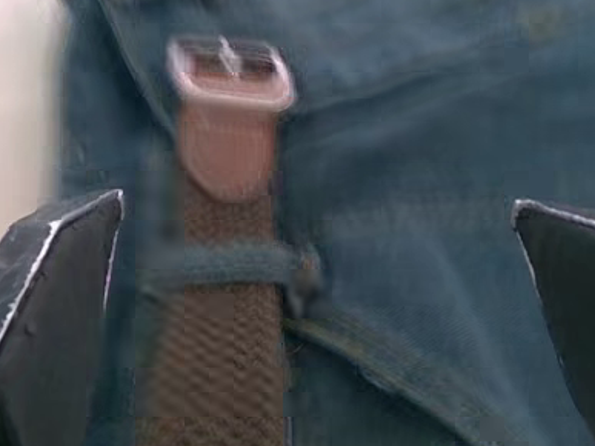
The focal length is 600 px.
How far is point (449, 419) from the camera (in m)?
0.15
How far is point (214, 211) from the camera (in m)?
0.19
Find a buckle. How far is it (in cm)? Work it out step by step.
Pixel: (216, 69)
Opposite edges: (167, 65), (291, 80)
Apparent size = √((291 - 167)² + (80 - 65)²) = 125 px
Actual size ≈ 4.6 cm
Distance from the camera = focal length × actual size / apparent size = 600 × 4.6 / 125 = 22.1 cm
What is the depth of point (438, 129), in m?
0.21
